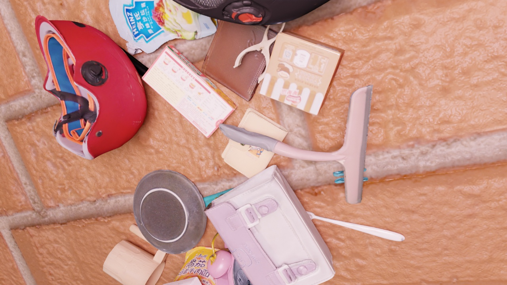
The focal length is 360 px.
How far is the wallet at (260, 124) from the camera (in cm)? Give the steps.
Edges: (269, 118), (237, 171)
Real size ≈ 10.9 cm
Size in pixels = √((269 − 237)² + (171 − 118)²) = 62 px
Depth = focal length × real size / size in pixels = 360 × 10.9 / 62 = 63.3 cm
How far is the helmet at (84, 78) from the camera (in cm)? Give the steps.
Edges: (62, 20), (92, 159)
Real size ≈ 24.7 cm
Size in pixels = √((92 − 62)² + (159 − 20)²) = 142 px
Depth = focal length × real size / size in pixels = 360 × 24.7 / 142 = 62.6 cm
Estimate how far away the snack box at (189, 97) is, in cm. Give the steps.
Edges: (155, 60), (223, 122)
Real size ≈ 16.1 cm
Size in pixels = √((223 − 155)² + (122 − 60)²) = 92 px
Depth = focal length × real size / size in pixels = 360 × 16.1 / 92 = 63.0 cm
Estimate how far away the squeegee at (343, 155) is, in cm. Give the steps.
Edges: (219, 128), (368, 128)
Real size ≈ 23.4 cm
Size in pixels = 368 − 219 = 149 px
Depth = focal length × real size / size in pixels = 360 × 23.4 / 149 = 56.5 cm
